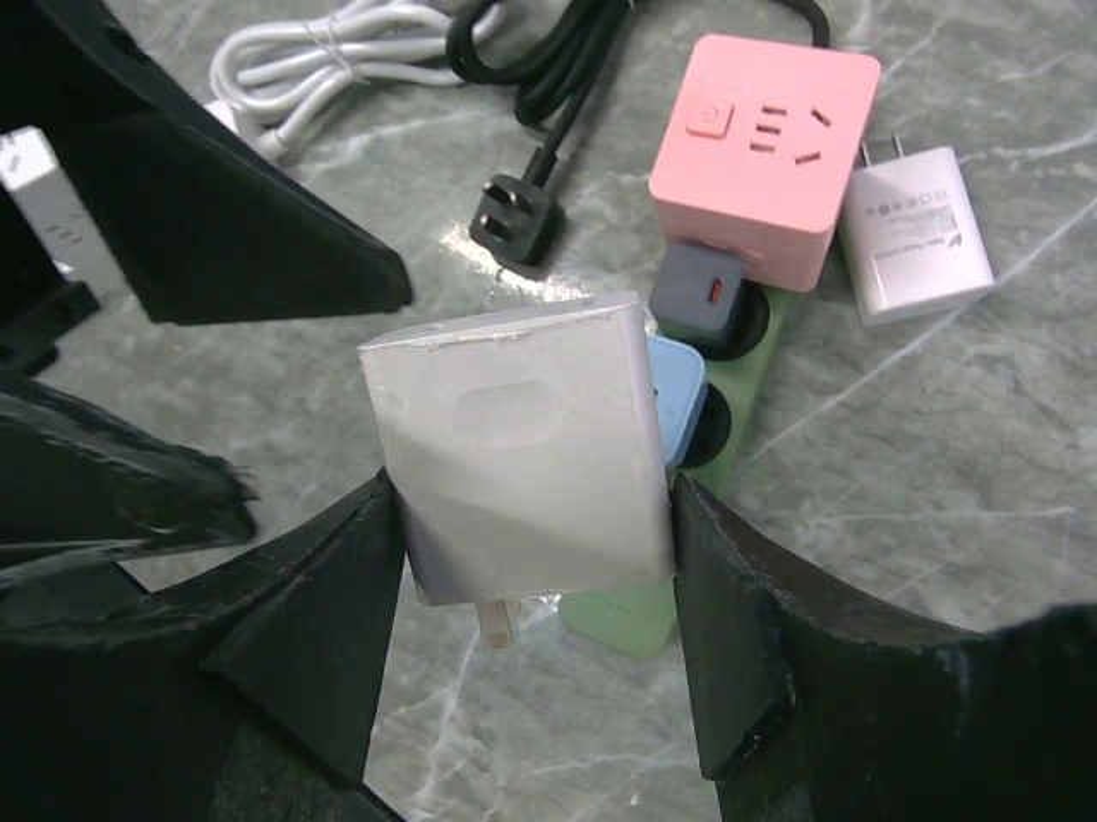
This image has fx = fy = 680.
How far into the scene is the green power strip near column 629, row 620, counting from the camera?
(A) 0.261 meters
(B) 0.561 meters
(A) 0.261 meters
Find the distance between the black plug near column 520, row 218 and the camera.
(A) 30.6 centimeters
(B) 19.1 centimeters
(A) 30.6 centimeters
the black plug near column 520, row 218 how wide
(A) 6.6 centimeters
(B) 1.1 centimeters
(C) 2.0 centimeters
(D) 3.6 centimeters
(D) 3.6 centimeters
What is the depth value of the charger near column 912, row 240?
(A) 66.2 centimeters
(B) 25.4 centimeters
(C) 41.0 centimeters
(B) 25.4 centimeters
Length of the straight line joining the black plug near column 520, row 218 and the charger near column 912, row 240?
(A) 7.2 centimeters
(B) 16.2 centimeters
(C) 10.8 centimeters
(B) 16.2 centimeters
